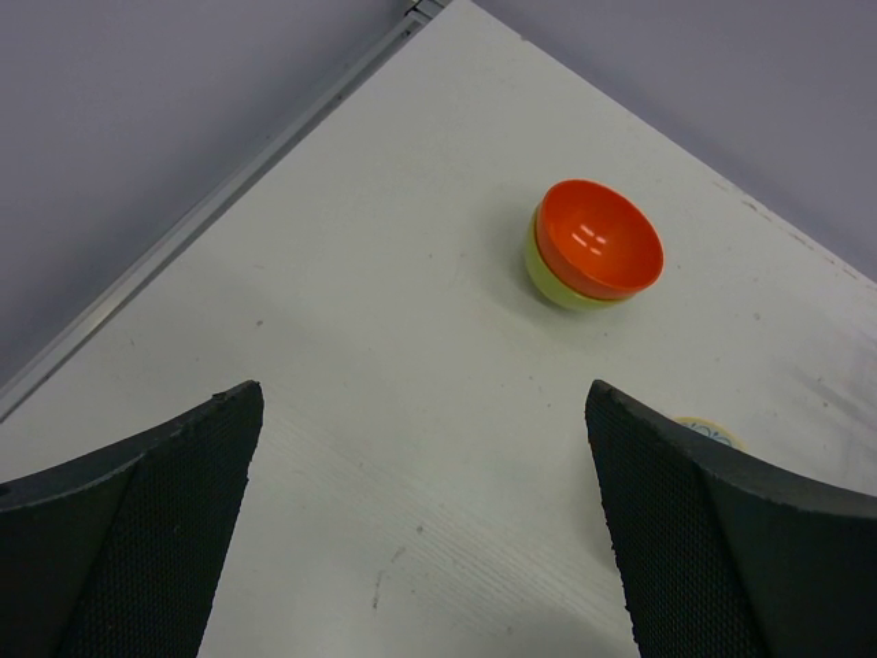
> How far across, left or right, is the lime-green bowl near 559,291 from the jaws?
right 10.1 cm
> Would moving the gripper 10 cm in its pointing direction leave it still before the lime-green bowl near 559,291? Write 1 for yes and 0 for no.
1
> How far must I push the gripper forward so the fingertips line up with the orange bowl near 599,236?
29.4 cm
